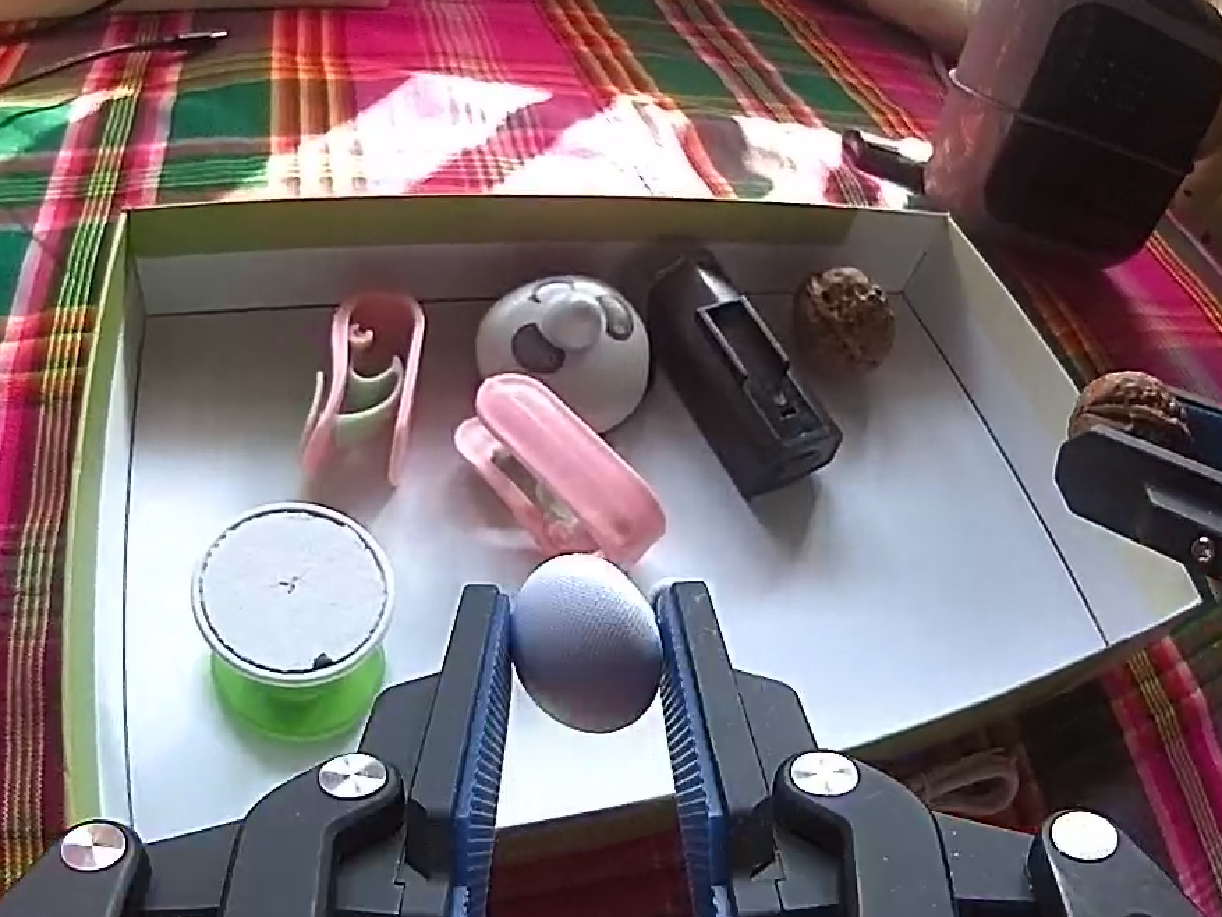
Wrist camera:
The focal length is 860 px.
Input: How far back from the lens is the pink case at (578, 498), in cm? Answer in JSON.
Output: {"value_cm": 16.9}
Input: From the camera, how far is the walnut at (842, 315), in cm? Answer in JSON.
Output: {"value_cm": 22.6}
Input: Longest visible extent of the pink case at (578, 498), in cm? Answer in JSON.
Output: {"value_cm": 4.6}
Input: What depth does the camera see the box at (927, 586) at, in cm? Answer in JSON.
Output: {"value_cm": 20.0}
